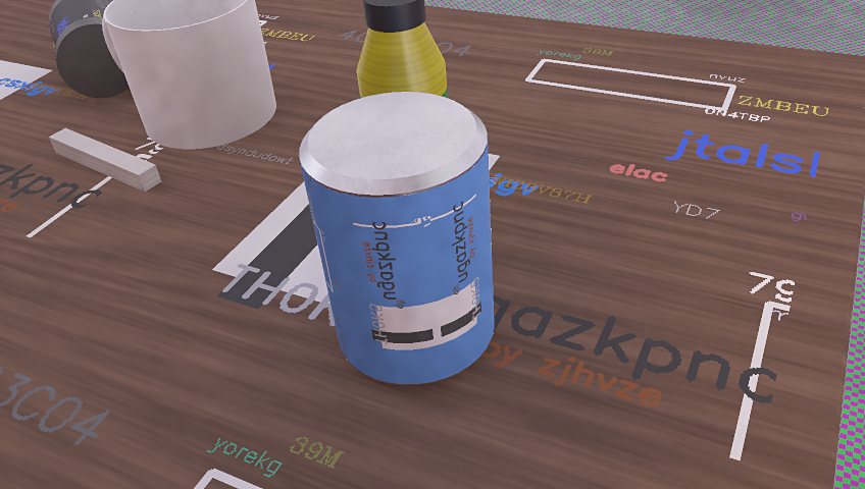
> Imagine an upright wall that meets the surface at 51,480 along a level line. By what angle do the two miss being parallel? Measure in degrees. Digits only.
90
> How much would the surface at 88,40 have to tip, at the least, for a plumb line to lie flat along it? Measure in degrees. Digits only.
0
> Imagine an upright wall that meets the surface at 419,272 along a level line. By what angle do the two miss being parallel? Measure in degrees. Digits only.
0
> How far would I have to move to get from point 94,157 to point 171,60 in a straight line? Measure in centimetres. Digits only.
8
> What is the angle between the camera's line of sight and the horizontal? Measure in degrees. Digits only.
38
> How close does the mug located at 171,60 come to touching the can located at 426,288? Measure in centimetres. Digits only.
19
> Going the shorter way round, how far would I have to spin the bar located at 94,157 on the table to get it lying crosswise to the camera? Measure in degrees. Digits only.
35
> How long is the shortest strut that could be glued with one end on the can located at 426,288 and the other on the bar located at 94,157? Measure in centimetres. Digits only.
18
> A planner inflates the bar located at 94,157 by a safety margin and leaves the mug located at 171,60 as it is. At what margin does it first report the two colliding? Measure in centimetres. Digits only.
3
